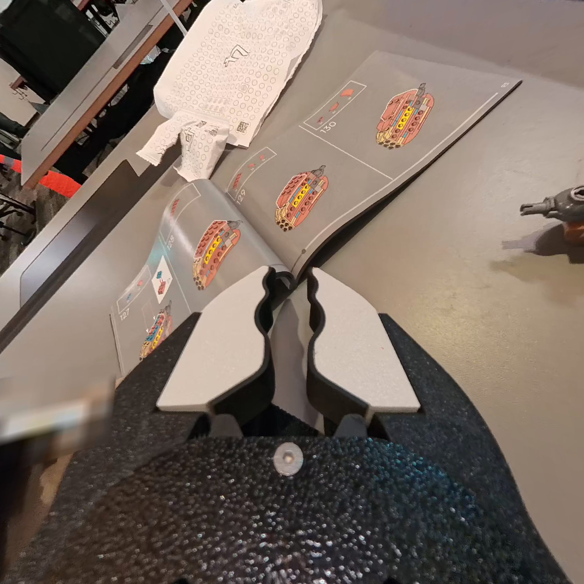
<question>The surface at (427, 35) and the surface at (205, 550): which one is nearer to the camera? Reply in plain English.</question>
<answer>It looks like the surface at (205, 550) is nearer.</answer>
<question>the surface at (383, 50) or the surface at (138, 515) nearer to camera
Reply in plain English.</question>
<answer>The surface at (138, 515), it seems.</answer>
<question>Would the surface at (518, 100) be more than 70 millimeters from the camera in this shot?</question>
<answer>yes</answer>
<question>Find the distance between the surface at (139, 392) and the camera. Reply in plain English.</question>
<answer>I'd say 65 millimeters.</answer>
<question>Not the pixel distance, the real one: how far is the surface at (404, 130) from the surface at (205, 550)? Reply in plain English.</question>
<answer>Just about 226 millimeters.</answer>
<question>need distance the surface at (139, 392) to the surface at (427, 35)
Reply in plain English.</question>
<answer>Looks like 309 millimeters.</answer>
